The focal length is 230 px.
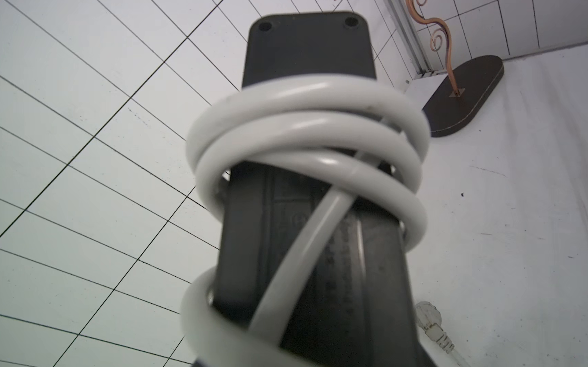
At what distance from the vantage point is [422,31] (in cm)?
60.6

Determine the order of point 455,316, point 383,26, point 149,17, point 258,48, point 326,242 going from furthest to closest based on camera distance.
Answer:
point 383,26, point 149,17, point 455,316, point 258,48, point 326,242

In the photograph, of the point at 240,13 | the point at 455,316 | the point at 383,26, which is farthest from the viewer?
the point at 383,26

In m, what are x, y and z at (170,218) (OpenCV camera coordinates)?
(-0.229, 0.061, 0.448)

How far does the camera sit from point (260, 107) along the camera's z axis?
0.202ft

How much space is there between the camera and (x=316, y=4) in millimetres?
499

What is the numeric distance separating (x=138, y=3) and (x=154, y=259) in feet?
1.32

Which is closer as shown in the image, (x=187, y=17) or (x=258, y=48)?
(x=258, y=48)

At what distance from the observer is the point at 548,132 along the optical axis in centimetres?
32.3

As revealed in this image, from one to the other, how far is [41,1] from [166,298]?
18.48 inches

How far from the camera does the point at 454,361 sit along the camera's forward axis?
26.9 centimetres

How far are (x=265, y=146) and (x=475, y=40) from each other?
0.73 meters

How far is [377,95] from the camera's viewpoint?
0.205 ft

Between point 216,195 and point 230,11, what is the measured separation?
47.1cm

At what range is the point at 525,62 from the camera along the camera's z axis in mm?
407

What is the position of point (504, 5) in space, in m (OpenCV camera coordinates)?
(0.447, -0.354, 0.448)

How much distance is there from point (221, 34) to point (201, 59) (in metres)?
0.06

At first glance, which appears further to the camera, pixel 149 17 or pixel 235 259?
pixel 149 17

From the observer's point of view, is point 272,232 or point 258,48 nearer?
point 272,232

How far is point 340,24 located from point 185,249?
47.9 centimetres

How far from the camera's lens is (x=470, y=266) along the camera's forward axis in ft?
1.00

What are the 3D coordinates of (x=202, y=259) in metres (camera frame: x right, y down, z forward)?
(-0.185, 0.145, 0.489)

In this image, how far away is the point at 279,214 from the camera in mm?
69
